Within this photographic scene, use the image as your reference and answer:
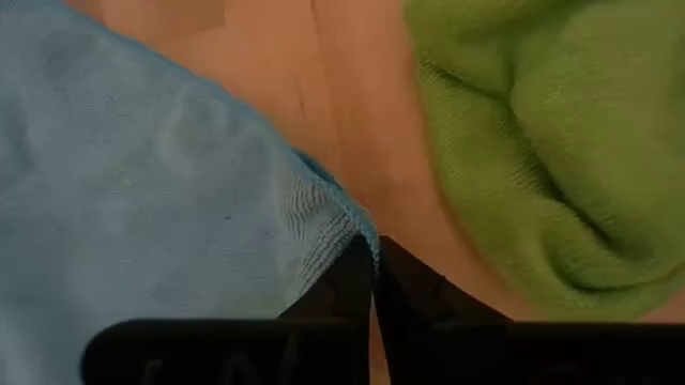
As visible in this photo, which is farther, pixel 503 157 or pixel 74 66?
pixel 74 66

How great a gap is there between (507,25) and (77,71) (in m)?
0.197

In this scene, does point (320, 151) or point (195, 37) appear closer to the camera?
point (320, 151)

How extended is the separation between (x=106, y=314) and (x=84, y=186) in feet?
0.199

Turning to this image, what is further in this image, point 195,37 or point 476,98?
point 195,37

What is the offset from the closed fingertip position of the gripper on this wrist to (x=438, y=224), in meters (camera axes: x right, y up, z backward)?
(0.029, 0.007, -0.035)

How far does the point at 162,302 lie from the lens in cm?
14.9

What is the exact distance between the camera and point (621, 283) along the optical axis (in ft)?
0.331

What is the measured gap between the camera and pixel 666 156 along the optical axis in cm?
9.7

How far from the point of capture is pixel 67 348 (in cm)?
15.0

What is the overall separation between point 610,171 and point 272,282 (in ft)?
0.409

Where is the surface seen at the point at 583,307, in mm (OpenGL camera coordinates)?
(74, -35, -106)

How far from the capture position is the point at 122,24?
18.8 cm

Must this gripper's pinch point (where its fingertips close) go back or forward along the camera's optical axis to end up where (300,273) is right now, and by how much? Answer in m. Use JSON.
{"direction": "forward", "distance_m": 0.028}

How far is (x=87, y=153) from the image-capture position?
6.42 inches

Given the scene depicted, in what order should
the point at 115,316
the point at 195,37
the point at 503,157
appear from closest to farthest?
the point at 503,157 → the point at 115,316 → the point at 195,37

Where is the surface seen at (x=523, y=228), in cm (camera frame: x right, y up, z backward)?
(5.8, -1.1, -11.3)

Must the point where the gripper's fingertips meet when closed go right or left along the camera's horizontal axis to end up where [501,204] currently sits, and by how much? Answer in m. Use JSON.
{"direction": "right", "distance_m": 0.043}

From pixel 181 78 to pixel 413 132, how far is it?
0.111 meters

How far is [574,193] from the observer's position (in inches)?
4.24

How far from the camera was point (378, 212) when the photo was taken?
0.149 metres

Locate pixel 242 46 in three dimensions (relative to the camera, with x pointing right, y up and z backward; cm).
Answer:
(-5.2, 7.6, -17.5)

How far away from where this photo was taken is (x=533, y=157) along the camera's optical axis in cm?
12.1

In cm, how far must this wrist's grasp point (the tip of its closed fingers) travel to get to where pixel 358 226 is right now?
1.2

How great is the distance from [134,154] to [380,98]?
0.385ft

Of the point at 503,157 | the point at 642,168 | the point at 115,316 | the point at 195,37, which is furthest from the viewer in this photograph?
the point at 195,37

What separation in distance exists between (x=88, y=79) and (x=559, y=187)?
0.210 metres
